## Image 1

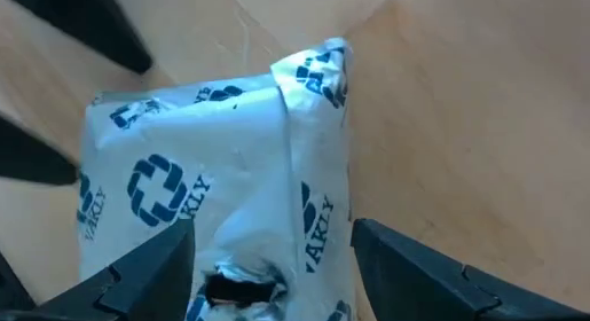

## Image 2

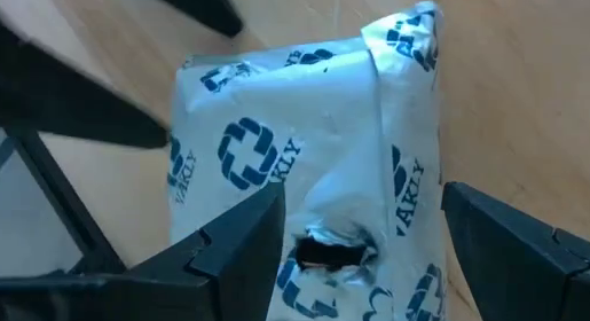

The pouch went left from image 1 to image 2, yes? No
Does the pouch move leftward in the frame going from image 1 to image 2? No
